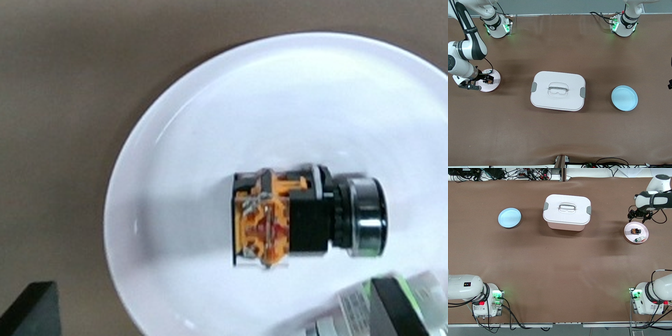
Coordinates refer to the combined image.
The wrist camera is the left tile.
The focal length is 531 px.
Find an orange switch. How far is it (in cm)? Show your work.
Pixel: (304, 218)
Edges: (230, 222), (387, 205)
Span in pixels = √((387 − 230)² + (222 − 205)²) = 158 px
Real span ≈ 6.7 cm
Distance from the camera = focal length × real span ÷ span in pixels = 531 × 6.7 ÷ 158 = 22.5 cm
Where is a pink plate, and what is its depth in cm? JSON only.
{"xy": [219, 129], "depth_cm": 24.0}
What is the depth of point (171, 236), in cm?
25.2
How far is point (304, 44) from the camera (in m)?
0.226
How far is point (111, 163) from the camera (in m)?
0.247
